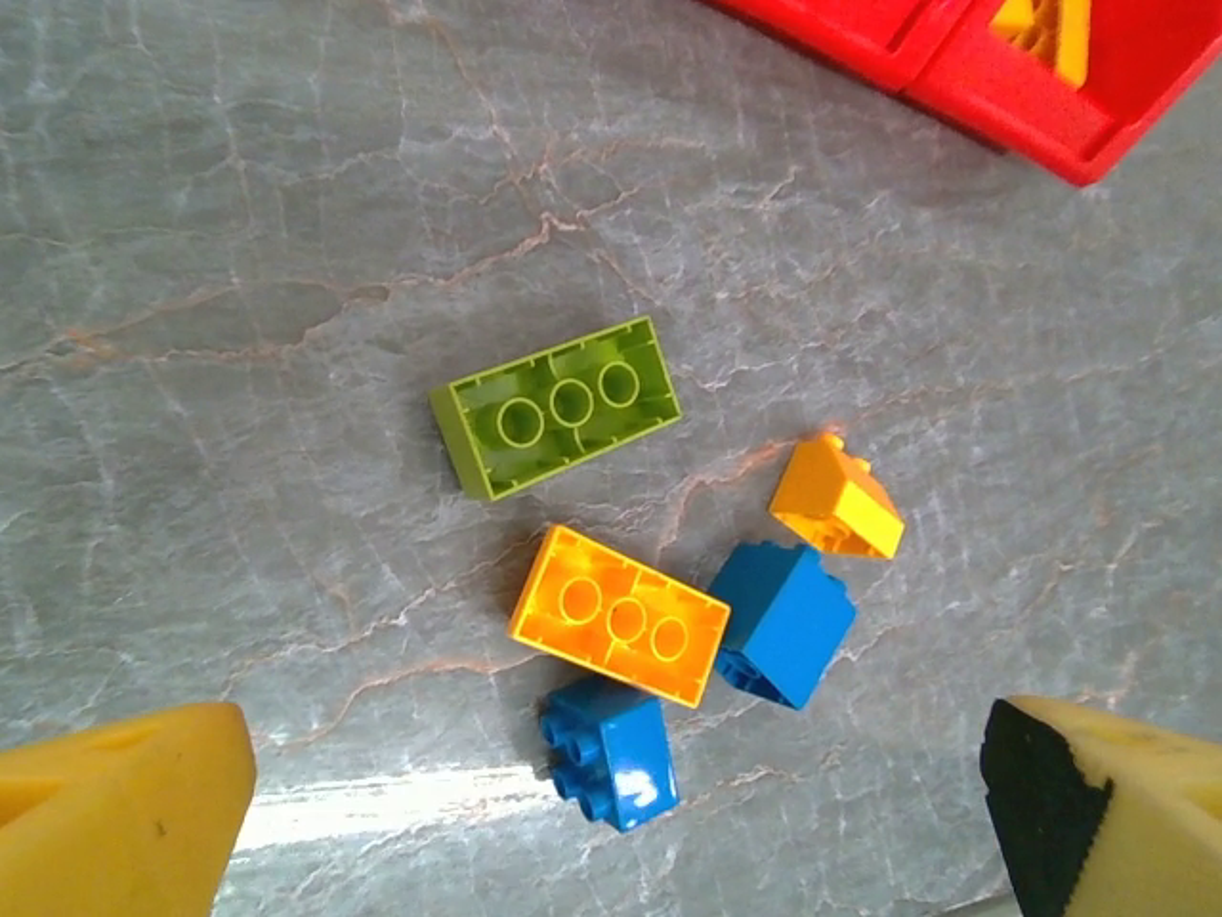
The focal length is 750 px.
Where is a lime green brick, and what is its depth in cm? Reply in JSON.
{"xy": [558, 404], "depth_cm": 21.6}
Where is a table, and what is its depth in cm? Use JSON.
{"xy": [228, 230], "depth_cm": 18.2}
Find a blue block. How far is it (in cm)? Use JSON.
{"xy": [785, 623], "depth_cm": 22.6}
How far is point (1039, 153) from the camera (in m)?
0.301
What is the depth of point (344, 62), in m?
0.197
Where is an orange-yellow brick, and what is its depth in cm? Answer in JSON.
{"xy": [617, 616], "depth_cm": 21.3}
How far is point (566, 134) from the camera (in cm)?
22.9
